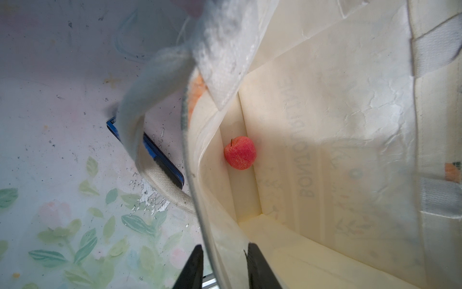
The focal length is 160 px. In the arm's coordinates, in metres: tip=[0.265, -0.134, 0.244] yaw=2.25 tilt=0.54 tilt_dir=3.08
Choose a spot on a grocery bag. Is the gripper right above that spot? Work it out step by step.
Grocery bag: at (332, 79)
Spot straight below the gripper: (178, 172)
Offset right in the image: about 0.173 m
Offset up in the image: about 0.128 m
Image right, in the arm's axes = (cos(yaw), sin(yaw)) = (cos(2.25), sin(2.25)) = (-0.628, 0.778)
Image up, in the arm's axes = (-sin(yaw), cos(yaw)) = (-0.778, -0.628)
Move = offset right * image right + offset up * image up = 0.173 * (-0.628, 0.778) + 0.128 * (-0.778, -0.628) = (-0.208, 0.054) m
New position = tip + move = (0.265, -0.134) + (-0.208, 0.054) = (0.057, -0.080) m
Distance to move = sqrt((-0.208)^2 + 0.054^2) = 0.215 m
Lined up (within 0.02 m)? 0.215 >= 0.02, so no
